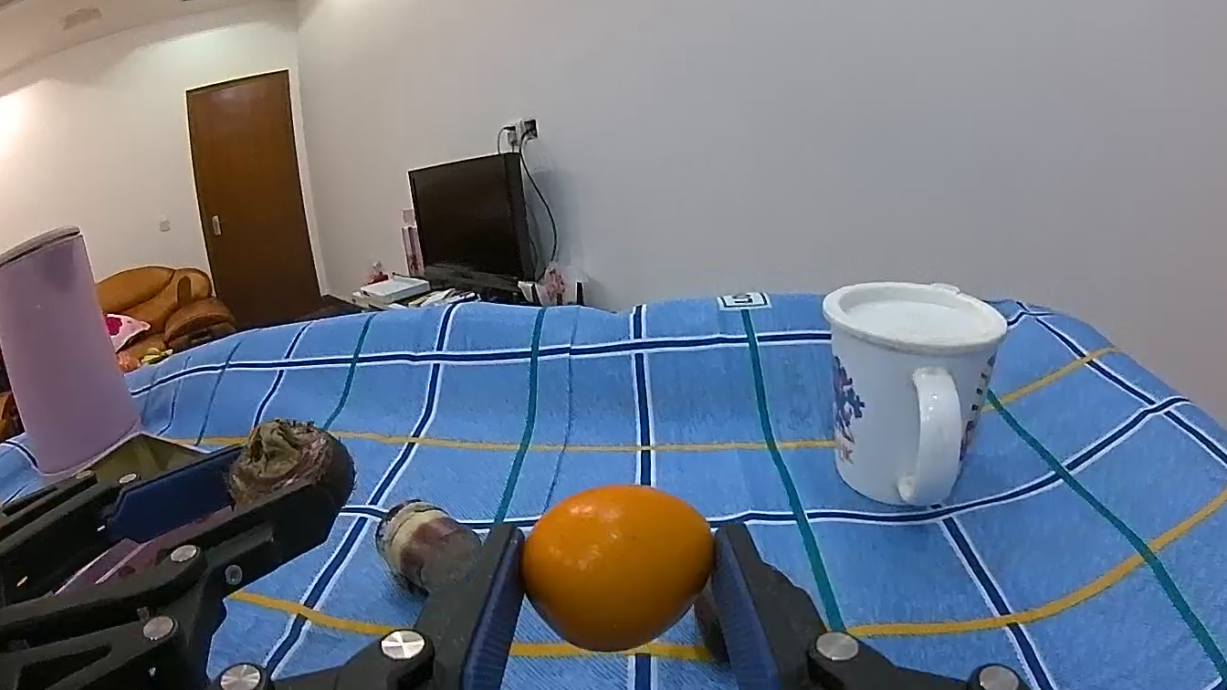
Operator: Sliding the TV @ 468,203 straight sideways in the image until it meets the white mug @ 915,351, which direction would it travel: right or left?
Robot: Right.
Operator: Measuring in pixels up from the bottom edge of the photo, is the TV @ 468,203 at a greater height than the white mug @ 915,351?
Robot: Yes.
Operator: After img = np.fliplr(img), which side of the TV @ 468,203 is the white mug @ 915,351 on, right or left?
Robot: Left.
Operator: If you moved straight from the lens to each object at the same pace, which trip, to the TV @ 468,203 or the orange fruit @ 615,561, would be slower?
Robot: The TV.
